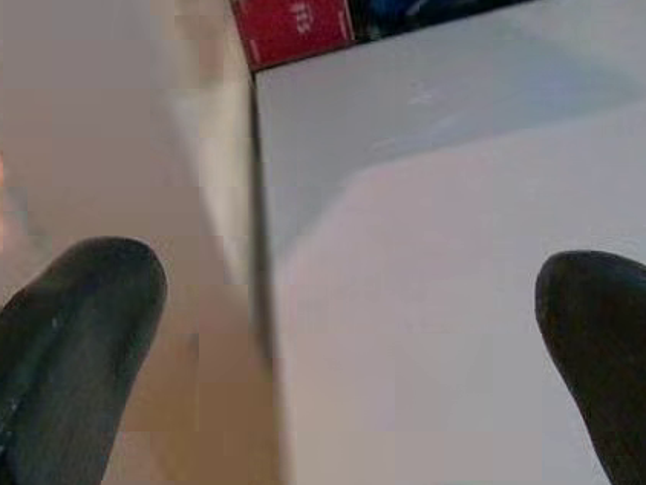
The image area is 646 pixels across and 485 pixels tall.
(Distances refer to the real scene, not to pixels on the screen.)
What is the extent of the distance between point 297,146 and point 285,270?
0.590 feet

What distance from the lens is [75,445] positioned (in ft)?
0.233

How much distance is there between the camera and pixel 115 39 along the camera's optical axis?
0.775 ft

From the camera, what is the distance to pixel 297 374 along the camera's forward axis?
0.282 meters

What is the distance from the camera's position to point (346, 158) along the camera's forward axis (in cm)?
46.7

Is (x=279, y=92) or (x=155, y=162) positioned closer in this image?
(x=155, y=162)

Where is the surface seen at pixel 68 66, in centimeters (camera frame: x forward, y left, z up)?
(23.8, 10.0, 6.9)

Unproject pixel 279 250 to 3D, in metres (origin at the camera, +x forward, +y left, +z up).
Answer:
(0.378, 0.027, -0.004)

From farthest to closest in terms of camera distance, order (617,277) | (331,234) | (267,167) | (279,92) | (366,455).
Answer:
(279,92)
(267,167)
(331,234)
(366,455)
(617,277)

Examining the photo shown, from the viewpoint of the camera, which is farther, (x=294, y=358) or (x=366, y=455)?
(x=294, y=358)

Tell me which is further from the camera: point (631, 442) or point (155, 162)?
point (155, 162)

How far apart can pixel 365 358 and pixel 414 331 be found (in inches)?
1.04

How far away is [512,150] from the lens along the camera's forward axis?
0.421m

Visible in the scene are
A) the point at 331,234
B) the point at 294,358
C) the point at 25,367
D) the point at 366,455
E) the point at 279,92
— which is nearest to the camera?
the point at 25,367

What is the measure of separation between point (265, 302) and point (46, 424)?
28.9cm

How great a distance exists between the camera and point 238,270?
32.0 centimetres

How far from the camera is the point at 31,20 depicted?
227mm

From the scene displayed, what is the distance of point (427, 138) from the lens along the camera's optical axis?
0.468 meters

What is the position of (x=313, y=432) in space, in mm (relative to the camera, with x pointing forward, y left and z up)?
(248, 4, -74)

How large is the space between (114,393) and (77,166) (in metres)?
0.199

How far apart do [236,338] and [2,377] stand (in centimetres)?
25.2

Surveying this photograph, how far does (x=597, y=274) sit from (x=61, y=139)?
0.736ft

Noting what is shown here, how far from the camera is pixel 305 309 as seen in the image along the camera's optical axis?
322mm
